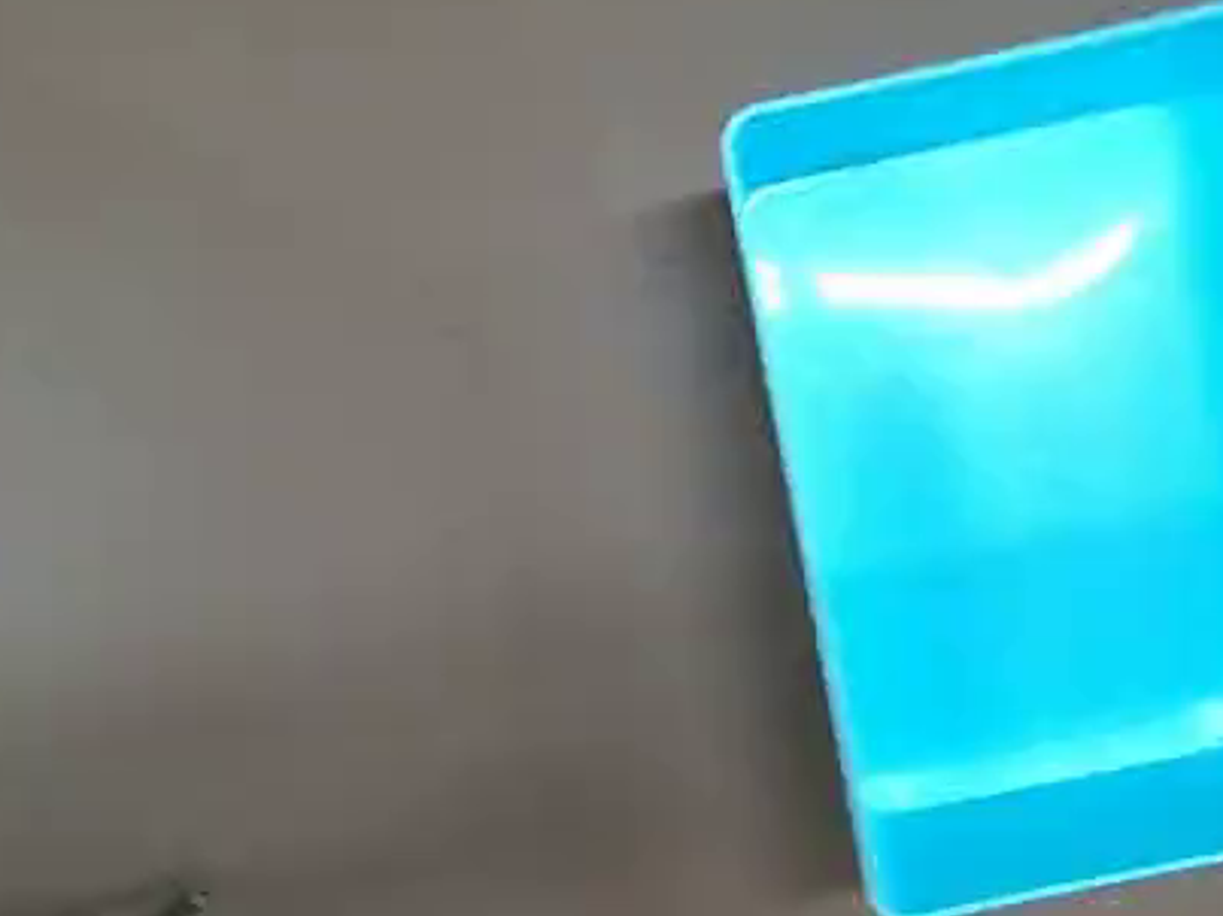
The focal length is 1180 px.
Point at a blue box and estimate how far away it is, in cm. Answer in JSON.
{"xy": [1115, 438], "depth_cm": 53.9}
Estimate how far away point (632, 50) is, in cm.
51.8
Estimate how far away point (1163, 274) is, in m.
0.528
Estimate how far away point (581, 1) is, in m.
0.515
